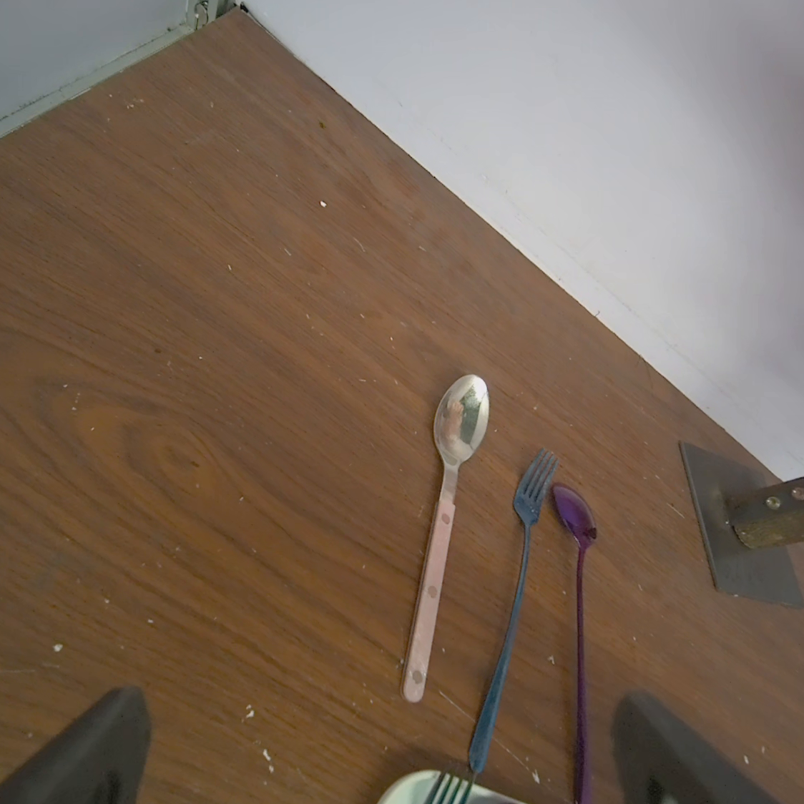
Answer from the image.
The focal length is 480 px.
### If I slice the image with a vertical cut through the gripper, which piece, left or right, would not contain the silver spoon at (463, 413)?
left

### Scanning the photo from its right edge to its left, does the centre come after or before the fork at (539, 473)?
after

